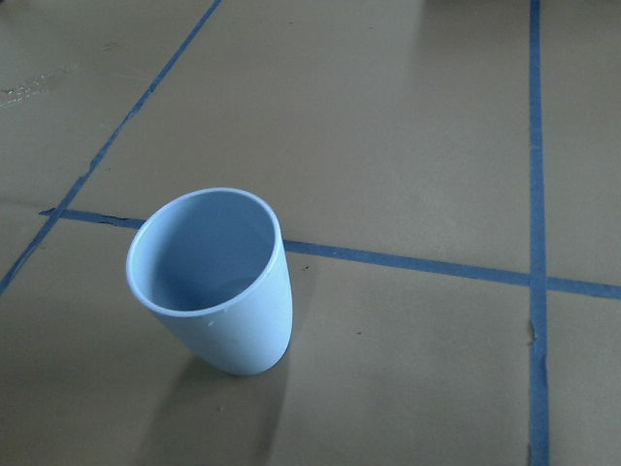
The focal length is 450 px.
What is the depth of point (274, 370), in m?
0.290
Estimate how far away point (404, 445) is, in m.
0.254
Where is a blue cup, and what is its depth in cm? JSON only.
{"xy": [208, 261], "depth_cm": 28.1}
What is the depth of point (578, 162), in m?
0.358
